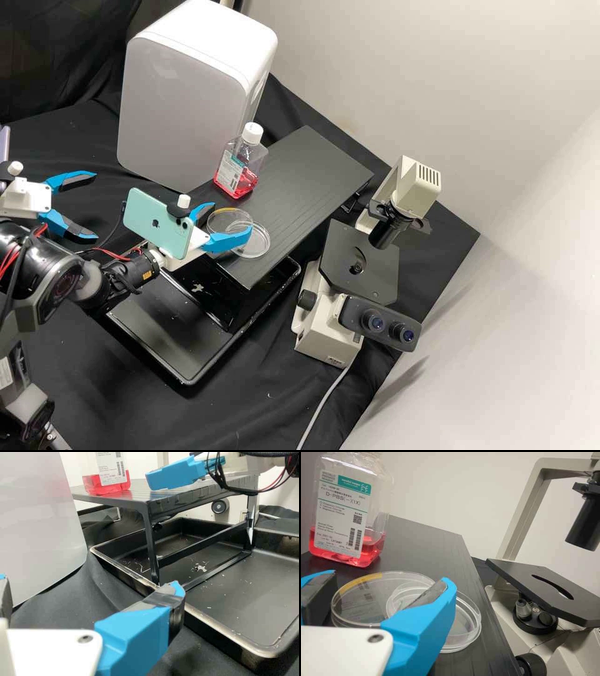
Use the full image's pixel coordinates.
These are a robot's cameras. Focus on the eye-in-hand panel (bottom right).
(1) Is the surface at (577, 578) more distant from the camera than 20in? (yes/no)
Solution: Yes.
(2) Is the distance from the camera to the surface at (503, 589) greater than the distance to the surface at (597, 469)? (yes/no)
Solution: Yes.
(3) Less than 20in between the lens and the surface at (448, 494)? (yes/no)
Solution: No.
